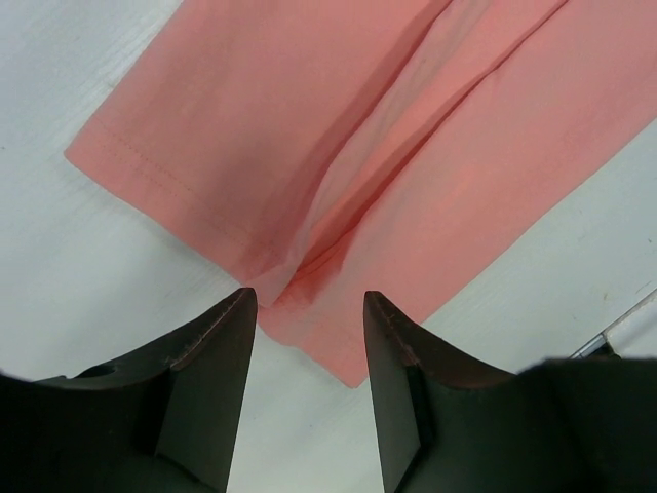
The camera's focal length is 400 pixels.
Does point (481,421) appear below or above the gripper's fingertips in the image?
below

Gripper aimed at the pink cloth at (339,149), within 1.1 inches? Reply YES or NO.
YES

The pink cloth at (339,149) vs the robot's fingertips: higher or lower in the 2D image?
higher

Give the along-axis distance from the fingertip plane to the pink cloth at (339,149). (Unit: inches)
3.7 inches

